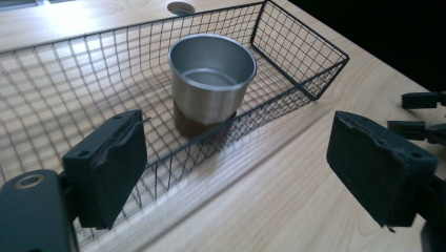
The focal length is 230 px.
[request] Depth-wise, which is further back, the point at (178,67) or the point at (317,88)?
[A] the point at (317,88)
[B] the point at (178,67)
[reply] A
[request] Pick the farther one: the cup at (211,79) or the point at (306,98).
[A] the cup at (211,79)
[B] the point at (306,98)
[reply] B
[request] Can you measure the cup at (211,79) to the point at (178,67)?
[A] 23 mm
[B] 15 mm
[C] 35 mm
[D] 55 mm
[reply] C
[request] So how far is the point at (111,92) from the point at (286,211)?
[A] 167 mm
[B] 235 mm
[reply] B
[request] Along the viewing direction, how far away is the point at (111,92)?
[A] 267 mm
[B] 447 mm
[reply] A
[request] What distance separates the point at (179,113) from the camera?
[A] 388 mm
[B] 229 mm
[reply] B
